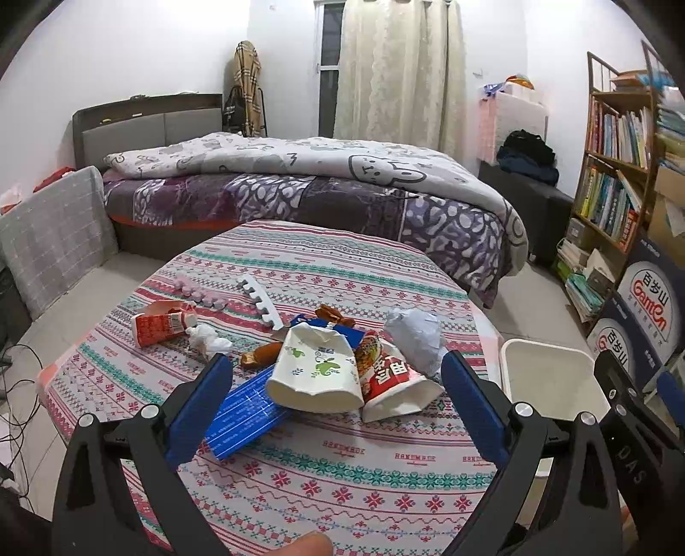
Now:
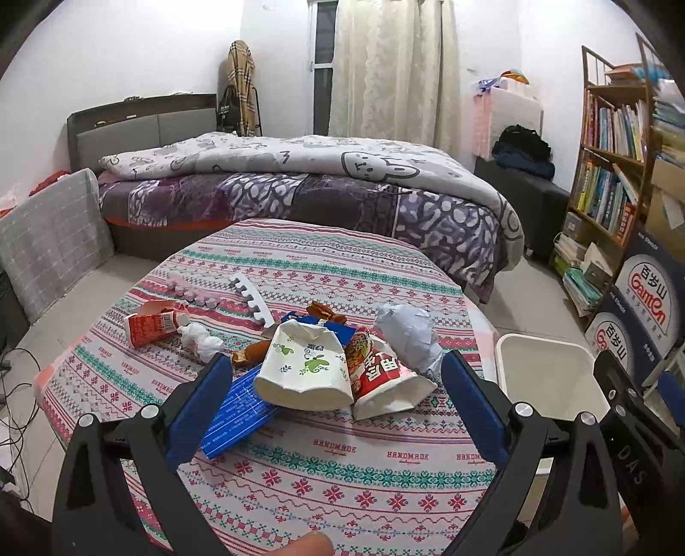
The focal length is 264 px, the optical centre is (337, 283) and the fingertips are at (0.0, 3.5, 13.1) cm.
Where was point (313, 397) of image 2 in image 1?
[324, 399]
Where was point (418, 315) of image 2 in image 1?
[428, 320]
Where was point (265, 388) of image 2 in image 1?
[276, 390]
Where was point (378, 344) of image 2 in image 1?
[388, 347]
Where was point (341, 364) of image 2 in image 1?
[351, 367]
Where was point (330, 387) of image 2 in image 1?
[341, 390]
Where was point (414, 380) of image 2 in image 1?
[422, 384]
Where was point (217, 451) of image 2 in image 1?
[227, 453]
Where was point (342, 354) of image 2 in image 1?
[352, 358]
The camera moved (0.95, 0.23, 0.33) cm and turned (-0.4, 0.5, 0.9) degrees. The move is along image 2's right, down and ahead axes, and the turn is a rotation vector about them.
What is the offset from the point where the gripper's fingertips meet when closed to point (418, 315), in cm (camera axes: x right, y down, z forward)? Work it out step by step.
In image 1: (428, 320)
Lens distortion: small
Without the rotation = (428, 320) rotated by (0.4, -0.5, -0.9) degrees = (426, 317)
Parallax in x = 426 − 418 = 8 px, too small to triangulate
Depth ≈ 26.7 cm
Right of the camera ≈ 8.5 cm
Down from the camera ≈ 3.4 cm
Offset = (right, down, depth) − fingertips = (8.5, 3.4, 26.7) − (0.0, 3.5, 13.1) = (8.5, -0.1, 13.6) cm
If I closed now, would that point be between the fingertips? no
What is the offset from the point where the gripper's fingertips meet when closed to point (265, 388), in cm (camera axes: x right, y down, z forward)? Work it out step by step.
In image 1: (276, 390)
Lens distortion: too large to triangulate
Depth ≈ 19.9 cm
Right of the camera ≈ -5.9 cm
Down from the camera ≈ 8.6 cm
Offset = (right, down, depth) − fingertips = (-5.9, 8.6, 19.9) − (0.0, 3.5, 13.1) = (-5.9, 5.1, 6.8) cm
If I closed now, would that point be between the fingertips? no
